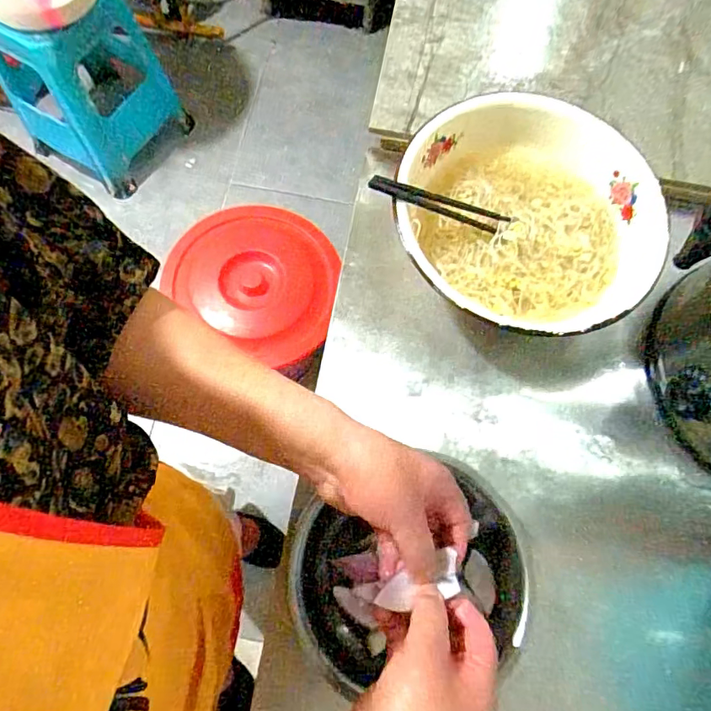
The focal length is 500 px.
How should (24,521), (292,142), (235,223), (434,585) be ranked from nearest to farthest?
1. (24,521)
2. (434,585)
3. (235,223)
4. (292,142)

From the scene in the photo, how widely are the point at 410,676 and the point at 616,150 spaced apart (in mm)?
561

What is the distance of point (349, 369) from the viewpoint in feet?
1.901

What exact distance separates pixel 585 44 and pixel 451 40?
0.608 feet

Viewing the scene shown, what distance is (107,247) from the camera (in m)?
0.320

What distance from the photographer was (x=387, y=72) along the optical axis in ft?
2.200

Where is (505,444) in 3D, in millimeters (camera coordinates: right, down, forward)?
(167, 99, 559)

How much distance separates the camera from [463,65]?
68.6 cm

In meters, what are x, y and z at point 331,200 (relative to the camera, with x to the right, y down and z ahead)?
(-0.075, -0.486, 1.576)

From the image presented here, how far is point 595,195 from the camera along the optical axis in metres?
0.591

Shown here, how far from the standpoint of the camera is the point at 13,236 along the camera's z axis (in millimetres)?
267

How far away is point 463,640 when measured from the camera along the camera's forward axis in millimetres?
342

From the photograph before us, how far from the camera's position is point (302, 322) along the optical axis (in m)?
1.032

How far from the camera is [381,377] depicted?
57.9 cm

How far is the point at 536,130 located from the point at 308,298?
0.565 m

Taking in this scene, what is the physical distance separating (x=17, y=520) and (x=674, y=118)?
82.4 cm

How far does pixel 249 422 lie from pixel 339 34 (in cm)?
191.9

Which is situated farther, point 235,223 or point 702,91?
point 235,223

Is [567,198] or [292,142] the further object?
[292,142]

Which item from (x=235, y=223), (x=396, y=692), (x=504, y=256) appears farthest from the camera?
(x=235, y=223)

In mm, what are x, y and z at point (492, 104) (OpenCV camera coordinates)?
(157, -287, 577)

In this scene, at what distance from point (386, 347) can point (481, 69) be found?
41.9cm

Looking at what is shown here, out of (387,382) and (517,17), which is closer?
(387,382)
